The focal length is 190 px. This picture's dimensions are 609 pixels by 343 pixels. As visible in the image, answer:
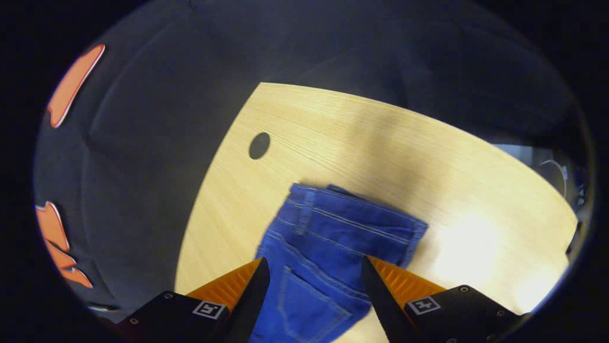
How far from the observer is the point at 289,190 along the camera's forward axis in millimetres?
260

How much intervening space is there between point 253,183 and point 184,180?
20.7 centimetres

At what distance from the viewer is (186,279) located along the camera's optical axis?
0.383 m

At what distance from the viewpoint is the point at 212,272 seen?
1.032 ft

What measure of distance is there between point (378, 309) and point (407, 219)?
115 millimetres

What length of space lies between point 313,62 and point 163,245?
699mm

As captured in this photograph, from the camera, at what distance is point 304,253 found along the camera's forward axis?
211mm

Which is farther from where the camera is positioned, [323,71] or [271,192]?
[323,71]

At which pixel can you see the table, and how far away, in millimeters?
(401, 143), 199 millimeters

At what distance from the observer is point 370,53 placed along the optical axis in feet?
1.351

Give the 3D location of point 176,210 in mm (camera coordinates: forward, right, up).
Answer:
(385, -326, -105)

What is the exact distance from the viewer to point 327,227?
0.206 metres

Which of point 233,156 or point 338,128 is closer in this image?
point 338,128

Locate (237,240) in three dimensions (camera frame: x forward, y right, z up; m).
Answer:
(0.295, -0.120, -0.136)

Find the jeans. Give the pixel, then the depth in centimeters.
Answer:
(337,230), 19.9 centimeters

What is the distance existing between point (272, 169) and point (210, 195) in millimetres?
195

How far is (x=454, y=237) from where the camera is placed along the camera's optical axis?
13.3 centimetres

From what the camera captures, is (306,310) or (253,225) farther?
(253,225)

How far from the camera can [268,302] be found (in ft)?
0.700
